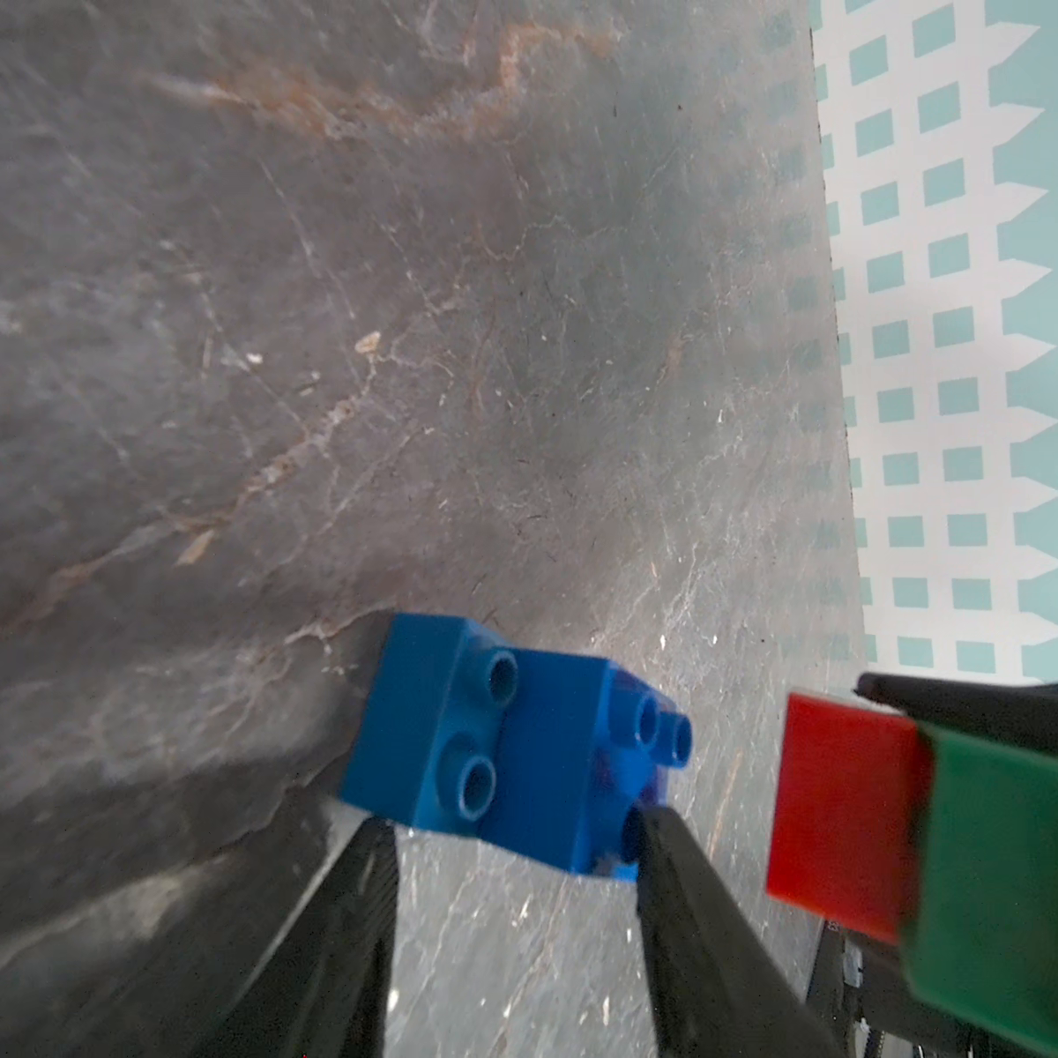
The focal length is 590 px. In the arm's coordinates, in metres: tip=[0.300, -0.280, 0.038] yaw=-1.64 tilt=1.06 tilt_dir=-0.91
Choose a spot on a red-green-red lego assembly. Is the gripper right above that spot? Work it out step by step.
Red-green-red lego assembly: at (1014, 881)
Spot straight below the gripper: (510, 847)
Error right in the picture: about 0.028 m
Error up in the picture: about 0.002 m
Picture right, in the arm's axes = (cos(yaw), sin(yaw)) = (cos(-1.64), sin(-1.64)) = (-0.069, -0.998)
Picture up, in the arm's axes = (-sin(yaw), cos(yaw)) = (0.998, -0.069)
Move = error right * picture right + error up * picture up = 0.028 * (-0.069, -0.998) + 0.002 * (0.998, -0.069) = (0.000, -0.028) m
Goal = tip + move = (0.300, -0.280) + (0.000, -0.028) = (0.300, -0.308) m
Distance to move = sqrt(0.000^2 + (-0.028)^2) = 0.028 m
Lined up (within 0.02 m)? 0.028 >= 0.02, so no
